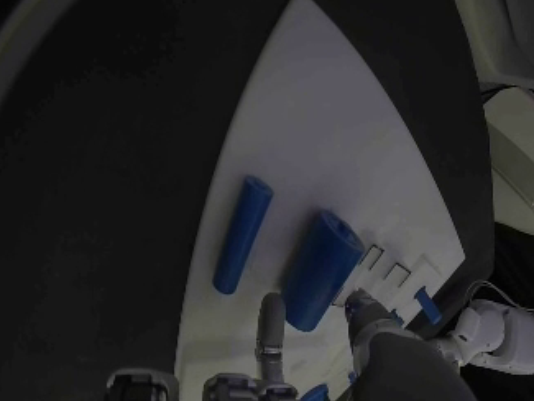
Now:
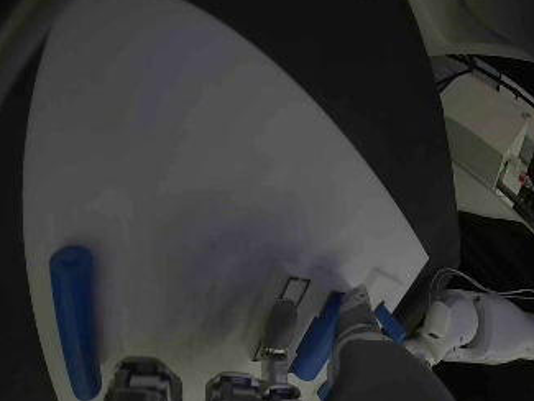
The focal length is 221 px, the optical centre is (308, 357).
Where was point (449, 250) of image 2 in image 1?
[484, 256]
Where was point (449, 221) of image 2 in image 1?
[486, 228]
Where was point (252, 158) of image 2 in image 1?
[365, 156]
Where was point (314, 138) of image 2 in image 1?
[401, 151]
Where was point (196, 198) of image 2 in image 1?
[329, 172]
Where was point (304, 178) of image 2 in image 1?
[391, 176]
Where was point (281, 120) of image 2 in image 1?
[386, 136]
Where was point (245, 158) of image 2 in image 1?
[362, 155]
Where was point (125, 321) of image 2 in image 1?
[259, 244]
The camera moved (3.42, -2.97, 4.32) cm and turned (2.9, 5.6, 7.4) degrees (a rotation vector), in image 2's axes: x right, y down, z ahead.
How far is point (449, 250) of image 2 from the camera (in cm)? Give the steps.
Match in image 1: (484, 256)
Lens distortion: too large to triangulate
Estimated depth ≈ 37.5 cm
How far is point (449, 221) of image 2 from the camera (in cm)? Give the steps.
Match in image 1: (486, 228)
Lens distortion: too large to triangulate
Estimated depth ≈ 27.6 cm
